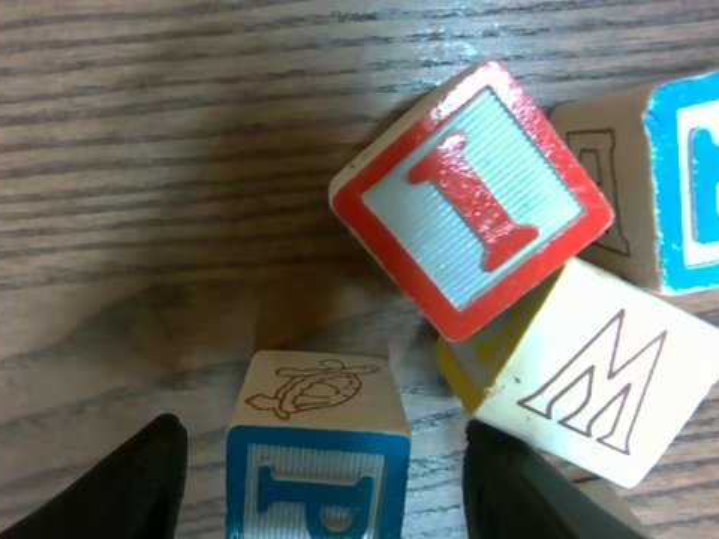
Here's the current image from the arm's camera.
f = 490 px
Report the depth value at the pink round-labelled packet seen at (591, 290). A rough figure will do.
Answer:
Not in frame
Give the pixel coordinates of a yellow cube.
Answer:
(478, 367)
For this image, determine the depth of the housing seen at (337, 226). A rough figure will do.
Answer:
No housing in view
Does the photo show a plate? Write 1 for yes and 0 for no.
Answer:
0
